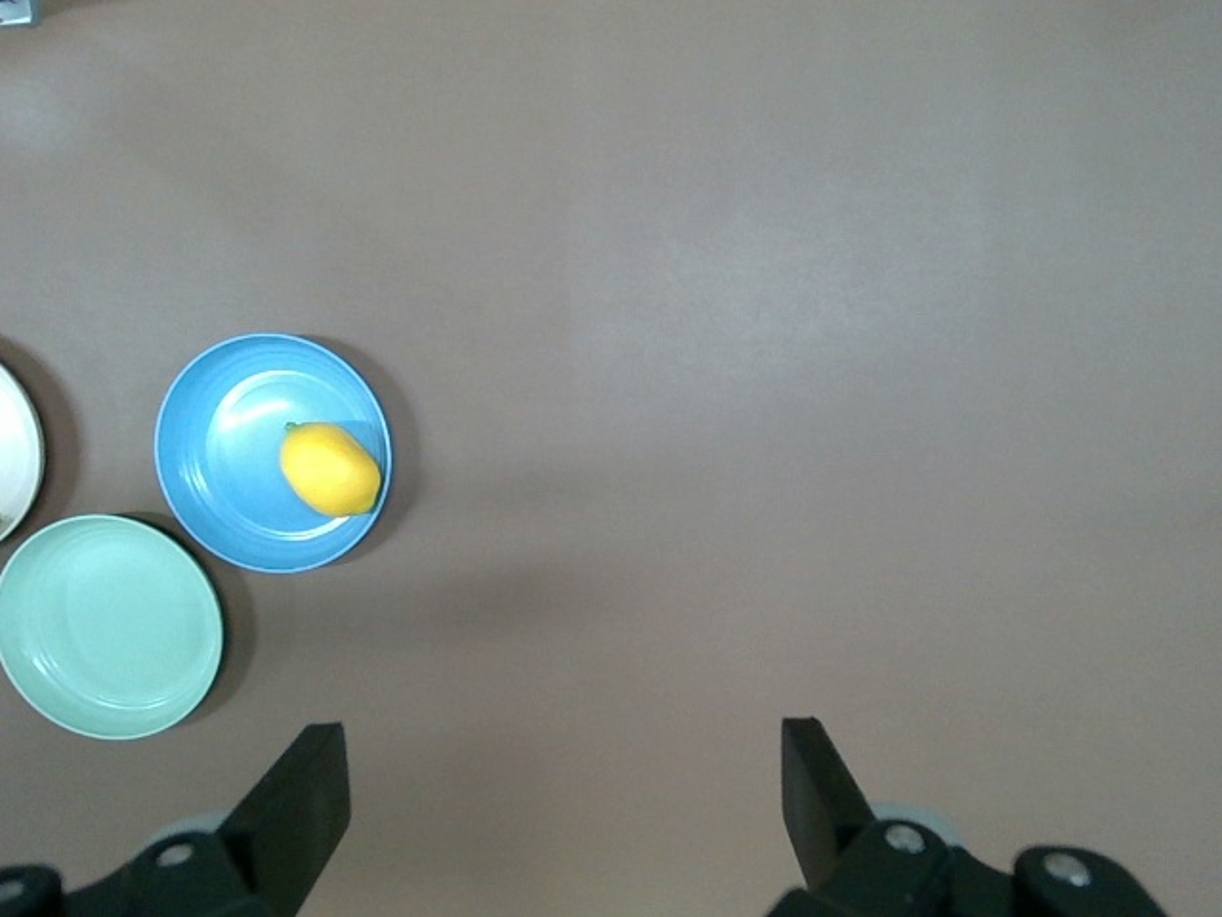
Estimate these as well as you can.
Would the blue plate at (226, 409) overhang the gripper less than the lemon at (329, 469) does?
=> no
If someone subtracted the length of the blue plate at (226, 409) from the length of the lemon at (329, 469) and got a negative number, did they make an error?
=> no
